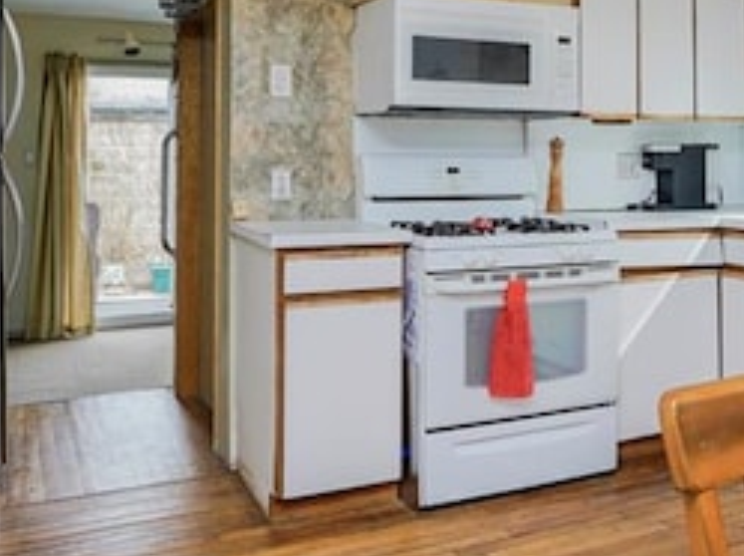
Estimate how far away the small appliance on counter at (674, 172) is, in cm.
427.7
